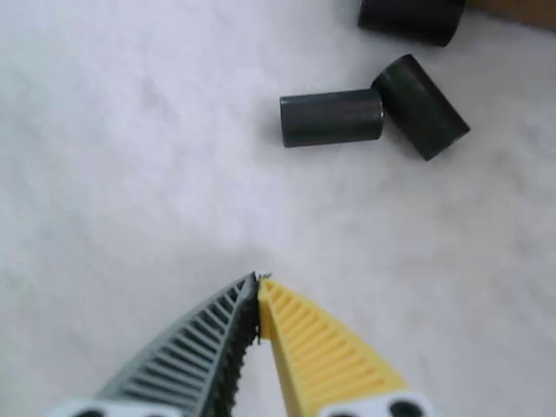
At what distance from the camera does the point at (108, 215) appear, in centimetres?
14.4 cm

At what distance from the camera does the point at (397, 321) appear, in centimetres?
13.7 cm

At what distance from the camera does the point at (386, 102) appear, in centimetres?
14.0 cm

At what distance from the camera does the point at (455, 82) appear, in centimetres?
14.8 cm

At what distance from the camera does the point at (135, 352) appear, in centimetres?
13.8 cm

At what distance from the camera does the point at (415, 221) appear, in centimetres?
14.2 cm

